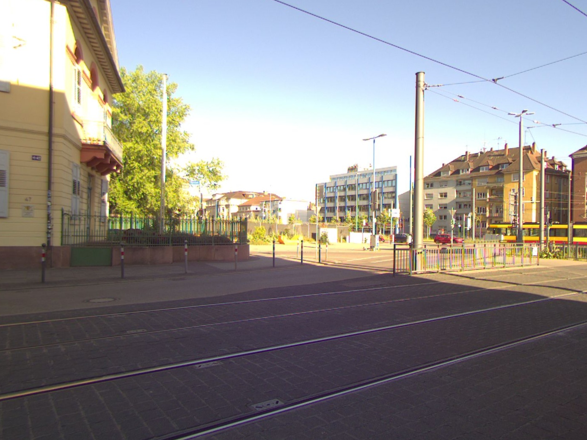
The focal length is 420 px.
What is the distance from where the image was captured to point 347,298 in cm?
826

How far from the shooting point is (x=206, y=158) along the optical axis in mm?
59422

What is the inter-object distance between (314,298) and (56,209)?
10.4m

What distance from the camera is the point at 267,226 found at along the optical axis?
53.3 meters

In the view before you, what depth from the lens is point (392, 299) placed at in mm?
8191

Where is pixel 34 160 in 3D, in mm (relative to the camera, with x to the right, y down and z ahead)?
(-8439, -1844, 13647)

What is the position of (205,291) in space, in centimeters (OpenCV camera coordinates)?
(-197, 153, 927)

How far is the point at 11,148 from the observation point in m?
13.3

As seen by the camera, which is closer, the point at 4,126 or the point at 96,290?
the point at 96,290

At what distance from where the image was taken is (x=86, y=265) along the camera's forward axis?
45.2ft

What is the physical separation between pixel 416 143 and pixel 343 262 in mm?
5775

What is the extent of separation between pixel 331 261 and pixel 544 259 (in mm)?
10109

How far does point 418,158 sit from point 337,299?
747cm

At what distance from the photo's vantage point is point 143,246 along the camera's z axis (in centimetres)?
1549

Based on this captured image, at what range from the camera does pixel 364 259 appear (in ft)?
61.7

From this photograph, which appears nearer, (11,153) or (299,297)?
(299,297)

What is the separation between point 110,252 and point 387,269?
31.8 ft

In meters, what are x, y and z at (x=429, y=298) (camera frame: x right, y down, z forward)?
(2.68, 1.49, 8.19)

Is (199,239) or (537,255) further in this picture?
(537,255)

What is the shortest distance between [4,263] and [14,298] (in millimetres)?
6009

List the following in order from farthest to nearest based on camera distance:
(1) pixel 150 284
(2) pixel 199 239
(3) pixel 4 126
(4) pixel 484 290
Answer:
(2) pixel 199 239 > (3) pixel 4 126 > (1) pixel 150 284 > (4) pixel 484 290

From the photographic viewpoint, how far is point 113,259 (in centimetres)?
1492

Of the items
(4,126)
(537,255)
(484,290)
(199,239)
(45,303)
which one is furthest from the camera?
(537,255)
